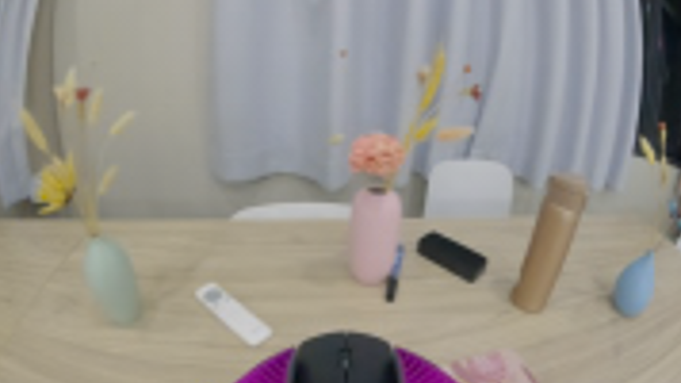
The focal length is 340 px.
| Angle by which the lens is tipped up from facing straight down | 67° |
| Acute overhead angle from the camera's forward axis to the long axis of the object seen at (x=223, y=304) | 51° |
